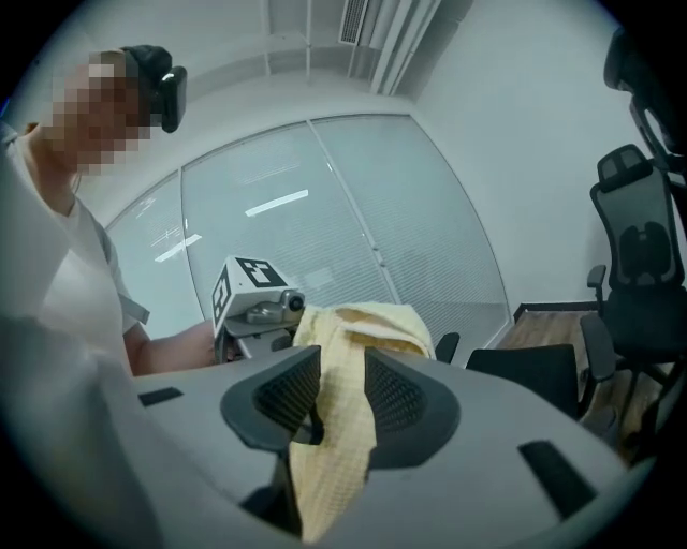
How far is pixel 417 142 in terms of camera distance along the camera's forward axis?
3.918ft

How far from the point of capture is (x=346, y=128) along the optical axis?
43.06 inches

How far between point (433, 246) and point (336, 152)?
0.976 meters

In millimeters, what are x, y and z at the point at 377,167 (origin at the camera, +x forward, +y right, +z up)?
(1069, 260, 774)

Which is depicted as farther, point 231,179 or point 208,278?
point 231,179

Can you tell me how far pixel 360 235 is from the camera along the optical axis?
3.188 ft

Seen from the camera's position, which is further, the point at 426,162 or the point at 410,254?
the point at 426,162

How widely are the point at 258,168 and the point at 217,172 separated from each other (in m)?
0.327

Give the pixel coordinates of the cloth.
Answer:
(337, 428)

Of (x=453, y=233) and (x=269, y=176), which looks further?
(x=453, y=233)

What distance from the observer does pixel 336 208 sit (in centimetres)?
97.4

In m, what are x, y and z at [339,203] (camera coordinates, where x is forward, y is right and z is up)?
(0.982, -0.016, 0.437)

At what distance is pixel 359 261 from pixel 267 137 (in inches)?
47.12

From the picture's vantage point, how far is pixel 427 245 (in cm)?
103.8

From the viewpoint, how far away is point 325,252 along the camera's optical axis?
92.8 cm

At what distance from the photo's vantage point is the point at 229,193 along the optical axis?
0.885 meters

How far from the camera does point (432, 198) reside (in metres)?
1.106

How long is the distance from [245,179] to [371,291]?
1.112 m
